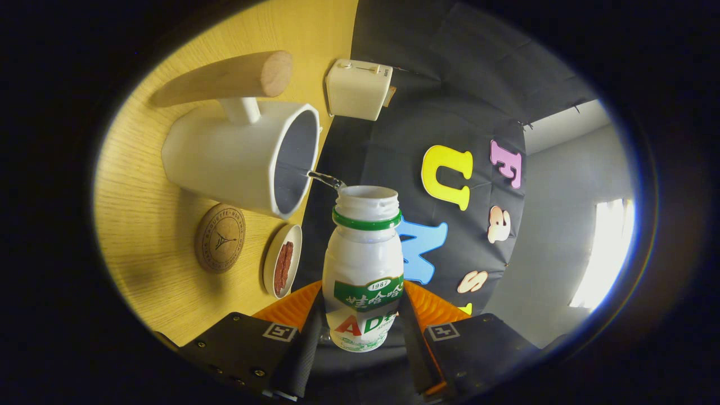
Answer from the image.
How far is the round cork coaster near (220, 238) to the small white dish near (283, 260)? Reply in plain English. The estimated distance from the small white dish near (283, 260) to the round cork coaster near (220, 238) is 204 millimetres.
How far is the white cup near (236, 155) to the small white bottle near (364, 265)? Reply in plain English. The estimated distance from the small white bottle near (364, 265) to the white cup near (236, 155) is 90 millimetres.
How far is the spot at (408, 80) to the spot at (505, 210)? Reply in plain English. The estimated distance from the spot at (505, 210) to the spot at (408, 80) is 1088 millimetres.
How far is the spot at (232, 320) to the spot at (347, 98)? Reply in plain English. The estimated distance from the spot at (347, 98) to the spot at (232, 320) is 551 millimetres.
